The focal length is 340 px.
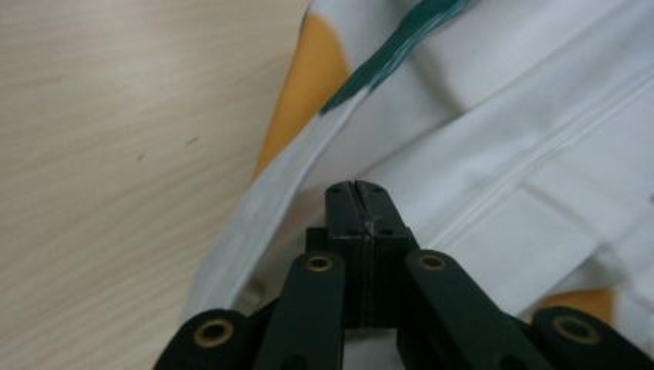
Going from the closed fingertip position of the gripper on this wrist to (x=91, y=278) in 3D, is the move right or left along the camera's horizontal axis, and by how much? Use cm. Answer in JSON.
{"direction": "left", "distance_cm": 13.3}

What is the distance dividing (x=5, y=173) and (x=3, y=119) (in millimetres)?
43

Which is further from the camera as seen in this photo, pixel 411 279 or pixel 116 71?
pixel 116 71

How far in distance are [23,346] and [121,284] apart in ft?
0.15

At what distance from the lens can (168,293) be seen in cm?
17.5

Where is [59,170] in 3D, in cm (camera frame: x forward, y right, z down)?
(20.2, -16.3, -0.9)

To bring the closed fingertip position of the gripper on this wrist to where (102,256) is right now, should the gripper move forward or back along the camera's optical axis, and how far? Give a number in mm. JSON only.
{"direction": "forward", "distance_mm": 67}

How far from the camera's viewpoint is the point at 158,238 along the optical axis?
0.19m

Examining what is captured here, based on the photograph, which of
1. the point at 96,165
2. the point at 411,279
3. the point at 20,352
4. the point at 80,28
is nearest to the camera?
the point at 411,279

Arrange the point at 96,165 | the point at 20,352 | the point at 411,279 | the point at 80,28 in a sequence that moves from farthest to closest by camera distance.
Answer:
1. the point at 80,28
2. the point at 96,165
3. the point at 20,352
4. the point at 411,279

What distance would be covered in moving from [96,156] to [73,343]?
0.11 meters

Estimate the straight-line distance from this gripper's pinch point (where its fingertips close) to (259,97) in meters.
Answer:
0.17

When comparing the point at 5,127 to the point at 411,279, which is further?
the point at 5,127

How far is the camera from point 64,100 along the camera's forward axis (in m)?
0.23

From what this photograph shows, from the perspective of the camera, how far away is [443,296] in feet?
0.20

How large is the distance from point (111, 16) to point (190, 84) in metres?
0.10

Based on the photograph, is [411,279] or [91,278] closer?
[411,279]

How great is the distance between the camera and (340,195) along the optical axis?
0.11 m

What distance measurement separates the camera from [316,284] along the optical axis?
65 mm

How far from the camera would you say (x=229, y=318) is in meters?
0.06

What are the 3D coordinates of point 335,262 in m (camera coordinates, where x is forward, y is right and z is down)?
(0.071, 0.002, 0.017)

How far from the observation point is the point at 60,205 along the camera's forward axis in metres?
0.19

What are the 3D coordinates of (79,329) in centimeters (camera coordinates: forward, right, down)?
(16.2, -12.1, 7.0)

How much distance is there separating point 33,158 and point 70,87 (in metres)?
0.06

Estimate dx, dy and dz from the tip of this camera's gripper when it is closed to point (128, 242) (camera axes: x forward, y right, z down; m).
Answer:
(0.073, -0.120, 0.025)

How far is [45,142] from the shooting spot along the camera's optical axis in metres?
0.21

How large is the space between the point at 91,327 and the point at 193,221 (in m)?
0.07
